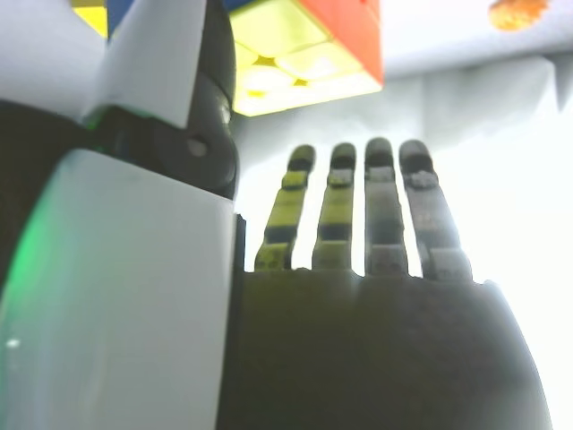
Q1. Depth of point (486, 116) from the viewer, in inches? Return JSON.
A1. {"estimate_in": 11}

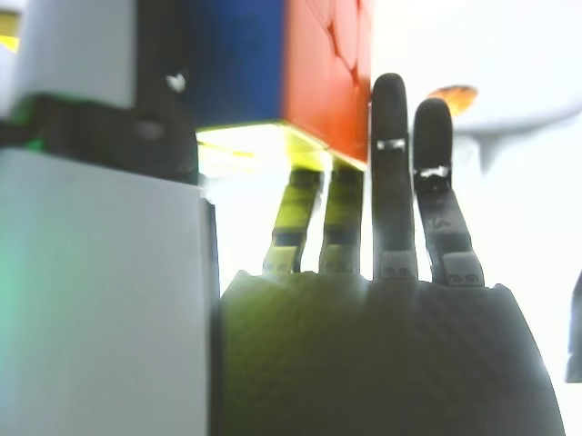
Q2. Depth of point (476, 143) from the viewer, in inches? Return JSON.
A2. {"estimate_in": 12}

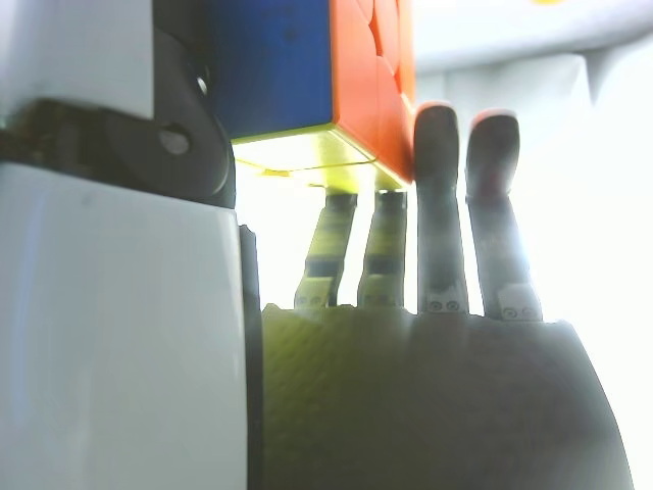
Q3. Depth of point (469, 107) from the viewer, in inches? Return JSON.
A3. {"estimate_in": 12}

